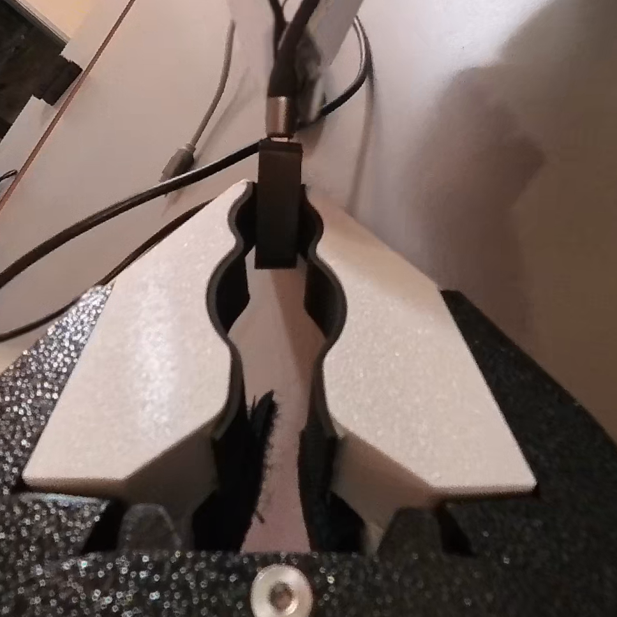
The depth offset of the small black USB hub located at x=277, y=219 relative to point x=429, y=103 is -8cm.
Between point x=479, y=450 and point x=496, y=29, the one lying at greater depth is point x=496, y=29.
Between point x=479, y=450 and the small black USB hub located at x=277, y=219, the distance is 7cm.
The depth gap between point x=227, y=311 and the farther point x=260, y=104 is 18cm.
